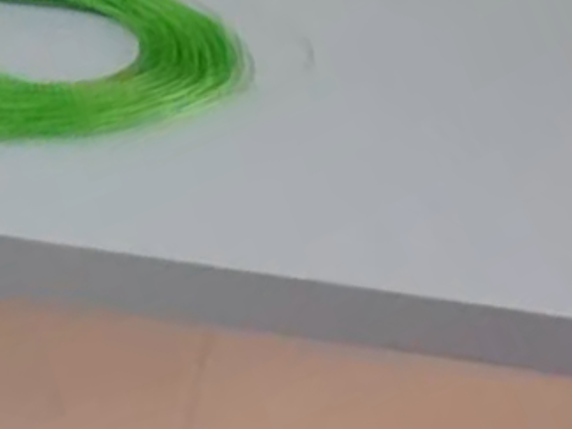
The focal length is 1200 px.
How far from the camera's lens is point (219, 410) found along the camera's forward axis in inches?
47.86

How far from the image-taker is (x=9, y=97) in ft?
1.336

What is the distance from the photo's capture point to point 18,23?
459 millimetres

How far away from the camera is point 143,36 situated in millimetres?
455

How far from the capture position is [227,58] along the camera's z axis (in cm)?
44.9

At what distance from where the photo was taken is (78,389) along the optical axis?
3.931ft

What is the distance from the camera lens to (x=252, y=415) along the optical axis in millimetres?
1216

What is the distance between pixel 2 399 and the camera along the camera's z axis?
1180mm

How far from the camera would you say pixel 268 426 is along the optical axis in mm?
1216
